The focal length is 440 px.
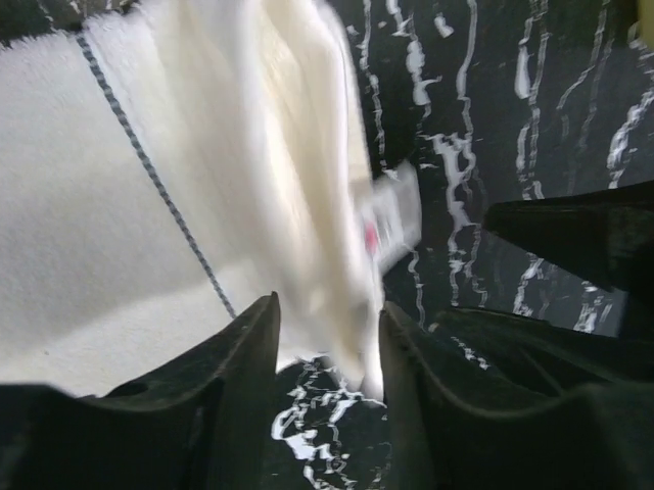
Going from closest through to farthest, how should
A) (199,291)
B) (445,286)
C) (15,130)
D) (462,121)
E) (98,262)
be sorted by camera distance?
(15,130)
(98,262)
(199,291)
(462,121)
(445,286)

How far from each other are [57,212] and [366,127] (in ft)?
0.405

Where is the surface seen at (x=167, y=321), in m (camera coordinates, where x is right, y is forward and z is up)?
(-0.062, 0.170, -0.029)

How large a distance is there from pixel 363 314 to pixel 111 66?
13.0 centimetres

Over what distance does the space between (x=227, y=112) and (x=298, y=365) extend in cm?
13.6

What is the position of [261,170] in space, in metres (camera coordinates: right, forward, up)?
(-0.024, 0.162, 0.027)

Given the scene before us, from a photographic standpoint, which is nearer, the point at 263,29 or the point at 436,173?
the point at 263,29

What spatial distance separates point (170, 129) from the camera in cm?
14.6

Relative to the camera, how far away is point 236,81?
147 millimetres

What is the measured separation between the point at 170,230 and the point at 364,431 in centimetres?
19.6

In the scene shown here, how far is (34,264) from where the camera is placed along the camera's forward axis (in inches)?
5.51

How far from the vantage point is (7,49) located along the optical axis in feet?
0.406

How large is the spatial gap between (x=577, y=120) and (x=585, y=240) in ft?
0.361

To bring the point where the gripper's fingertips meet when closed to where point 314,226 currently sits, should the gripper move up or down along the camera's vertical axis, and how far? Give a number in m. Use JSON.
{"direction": "up", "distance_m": 0.028}

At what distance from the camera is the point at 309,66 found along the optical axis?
0.514 ft

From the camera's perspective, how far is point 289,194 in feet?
0.556

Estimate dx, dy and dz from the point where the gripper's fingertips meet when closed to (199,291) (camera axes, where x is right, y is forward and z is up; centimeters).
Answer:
(-4.9, 2.3, 0.2)

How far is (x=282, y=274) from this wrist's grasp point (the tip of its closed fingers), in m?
0.041

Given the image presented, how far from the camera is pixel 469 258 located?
26.9 cm

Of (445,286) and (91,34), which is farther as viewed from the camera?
(445,286)

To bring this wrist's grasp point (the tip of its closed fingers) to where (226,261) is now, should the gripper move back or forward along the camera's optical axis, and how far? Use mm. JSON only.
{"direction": "forward", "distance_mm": 24}

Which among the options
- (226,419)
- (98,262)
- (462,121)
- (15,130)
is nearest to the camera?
(226,419)

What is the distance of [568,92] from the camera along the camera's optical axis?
254mm

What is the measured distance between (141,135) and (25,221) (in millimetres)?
44

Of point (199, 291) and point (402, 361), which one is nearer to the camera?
point (402, 361)

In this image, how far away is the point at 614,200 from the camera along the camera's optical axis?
7.21 inches

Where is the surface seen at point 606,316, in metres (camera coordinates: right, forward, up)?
(0.266, 0.413, -0.069)
